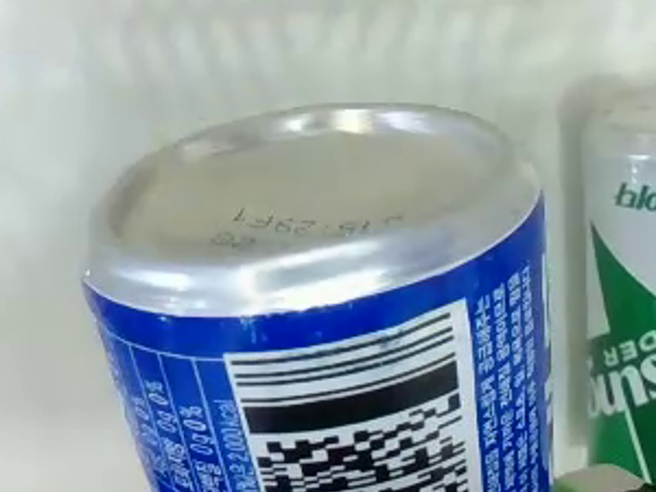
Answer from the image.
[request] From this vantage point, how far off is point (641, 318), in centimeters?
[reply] Point (641, 318) sits 21.3 cm from the camera.
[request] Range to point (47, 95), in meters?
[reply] The distance between the lens and point (47, 95) is 0.230 m.
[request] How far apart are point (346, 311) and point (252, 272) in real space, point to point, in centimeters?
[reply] The straight-line distance between point (346, 311) and point (252, 272) is 1.0 cm.
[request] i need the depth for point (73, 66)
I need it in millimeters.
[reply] The distance between the lens and point (73, 66) is 227 mm.
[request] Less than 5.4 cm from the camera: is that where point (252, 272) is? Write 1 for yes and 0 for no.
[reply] 0
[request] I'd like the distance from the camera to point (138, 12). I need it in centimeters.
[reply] Point (138, 12) has a depth from the camera of 22.2 cm.
